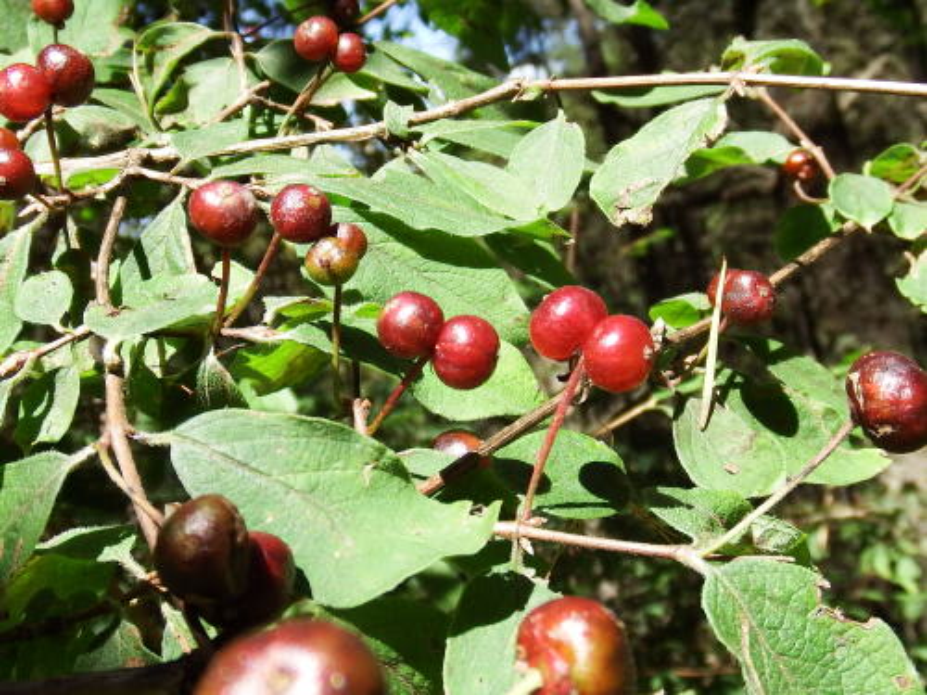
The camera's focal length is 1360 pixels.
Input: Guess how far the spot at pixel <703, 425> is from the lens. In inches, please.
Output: Depth: 7.0 inches.
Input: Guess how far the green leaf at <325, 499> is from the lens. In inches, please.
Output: Depth: 5.2 inches.
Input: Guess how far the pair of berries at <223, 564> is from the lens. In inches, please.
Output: Depth: 4.5 inches.
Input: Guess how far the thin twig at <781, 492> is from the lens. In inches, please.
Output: Depth: 5.5 inches.
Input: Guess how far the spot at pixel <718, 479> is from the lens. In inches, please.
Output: Depth: 6.9 inches.
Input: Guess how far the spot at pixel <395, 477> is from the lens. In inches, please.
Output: Depth: 5.3 inches.
